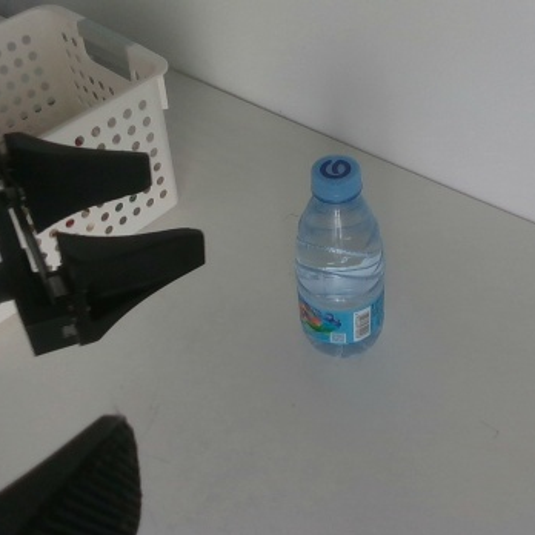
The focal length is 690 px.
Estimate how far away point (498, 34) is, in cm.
53.6
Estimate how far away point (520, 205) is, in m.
0.637
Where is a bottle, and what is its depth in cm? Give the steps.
Pixel: (337, 243)
Endpoints: (295, 255), (383, 255)
Apparent span = 383 - 295 = 88 px
Real span: about 6.1 cm
Depth = focal length * real span / apparent span = 690 * 6.1 / 88 = 47.8 cm
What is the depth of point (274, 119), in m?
0.772
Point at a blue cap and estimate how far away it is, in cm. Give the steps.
Pixel: (337, 183)
Endpoints: (312, 179), (360, 179)
Apparent span = 360 - 312 = 48 px
Real span: about 3.0 cm
Depth = focal length * real span / apparent span = 690 * 3.0 / 48 = 43.1 cm
